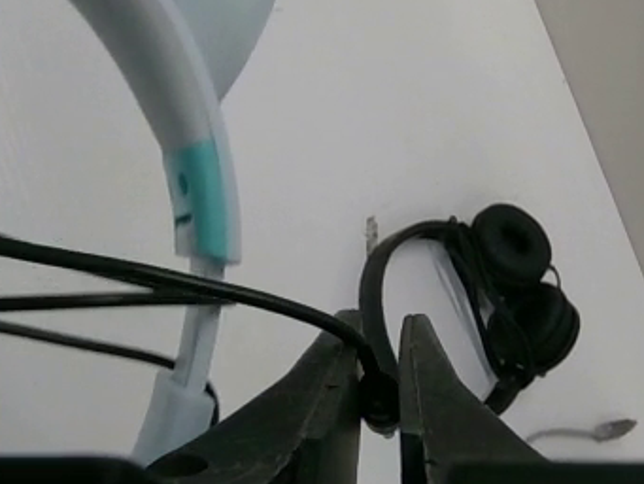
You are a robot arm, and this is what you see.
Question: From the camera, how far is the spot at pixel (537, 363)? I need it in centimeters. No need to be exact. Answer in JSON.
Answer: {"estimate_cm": 53}

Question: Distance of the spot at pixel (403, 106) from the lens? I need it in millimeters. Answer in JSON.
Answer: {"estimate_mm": 576}

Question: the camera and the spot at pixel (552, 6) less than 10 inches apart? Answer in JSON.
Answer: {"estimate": false}

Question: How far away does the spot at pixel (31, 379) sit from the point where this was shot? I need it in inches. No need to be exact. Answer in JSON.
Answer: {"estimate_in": 15}

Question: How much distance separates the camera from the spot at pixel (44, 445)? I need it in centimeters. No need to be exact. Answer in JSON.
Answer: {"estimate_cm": 38}

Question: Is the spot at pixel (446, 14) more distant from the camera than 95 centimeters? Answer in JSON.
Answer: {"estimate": false}

